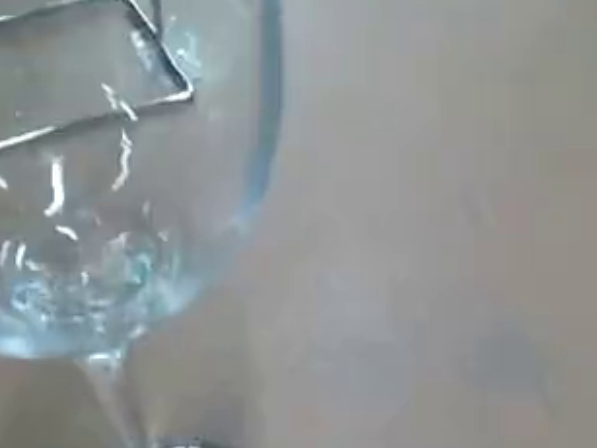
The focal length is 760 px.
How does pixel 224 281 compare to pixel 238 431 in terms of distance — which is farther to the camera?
pixel 224 281

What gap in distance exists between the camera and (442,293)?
0.917ft

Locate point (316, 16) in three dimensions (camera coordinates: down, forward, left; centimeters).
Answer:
(-12.5, 47.3, -1.1)

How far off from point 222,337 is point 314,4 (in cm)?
28.5

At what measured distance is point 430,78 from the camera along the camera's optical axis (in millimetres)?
410

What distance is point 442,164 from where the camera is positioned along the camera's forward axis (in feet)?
1.136

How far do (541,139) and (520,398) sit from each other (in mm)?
164

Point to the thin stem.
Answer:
(111, 413)

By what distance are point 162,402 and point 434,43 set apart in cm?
28.6

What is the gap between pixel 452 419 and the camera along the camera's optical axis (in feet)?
0.768

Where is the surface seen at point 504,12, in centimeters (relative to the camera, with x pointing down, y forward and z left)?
(-13.1, 47.7, -12.9)

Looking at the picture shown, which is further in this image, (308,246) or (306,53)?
(306,53)

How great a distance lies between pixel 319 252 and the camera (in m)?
0.299

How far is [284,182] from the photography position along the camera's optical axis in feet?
1.107

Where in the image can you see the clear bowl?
[10, 63]

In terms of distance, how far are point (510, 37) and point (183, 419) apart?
318mm

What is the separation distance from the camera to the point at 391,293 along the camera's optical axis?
28.0 cm

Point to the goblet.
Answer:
(70, 199)

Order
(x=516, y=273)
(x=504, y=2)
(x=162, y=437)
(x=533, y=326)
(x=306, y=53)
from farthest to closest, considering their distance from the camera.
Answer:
(x=504, y=2) > (x=306, y=53) > (x=516, y=273) > (x=533, y=326) > (x=162, y=437)

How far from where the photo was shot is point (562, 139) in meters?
0.363
